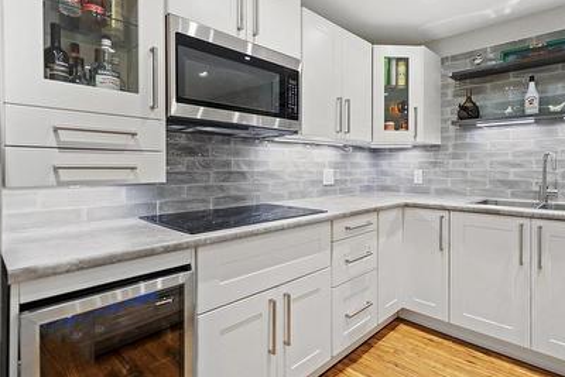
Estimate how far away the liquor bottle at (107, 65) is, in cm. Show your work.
Opposite edges: (105, 35), (115, 90)
Physical span ≈ 21.4 cm
Span in the image = √((115 − 105)² + (90 − 35)²) = 56 px
Focal length ≈ 330 px
Depth = focal length × physical span / span in the image = 330 × 21.4 / 56 = 126.1 cm
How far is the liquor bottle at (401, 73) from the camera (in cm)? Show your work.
Opposite edges: (401, 57), (401, 86)
Physical span ≈ 24.2 cm
Span in the image = 86 − 57 = 29 px
Depth = focal length × physical span / span in the image = 330 × 24.2 / 29 = 275.4 cm
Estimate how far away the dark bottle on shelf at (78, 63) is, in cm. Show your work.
Opposite edges: (75, 42), (78, 83)
Physical span ≈ 14.6 cm
Span in the image = √((78 − 75)² + (83 − 42)²) = 41 px
Depth = focal length × physical span / span in the image = 330 × 14.6 / 41 = 117.5 cm
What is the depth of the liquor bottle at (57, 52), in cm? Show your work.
Opposite edges: (56, 22), (57, 80)
Physical span ≈ 19.7 cm
Span in the image = √((57 − 56)² + (80 − 22)²) = 58 px
Depth = focal length × physical span / span in the image = 330 × 19.7 / 58 = 112.1 cm
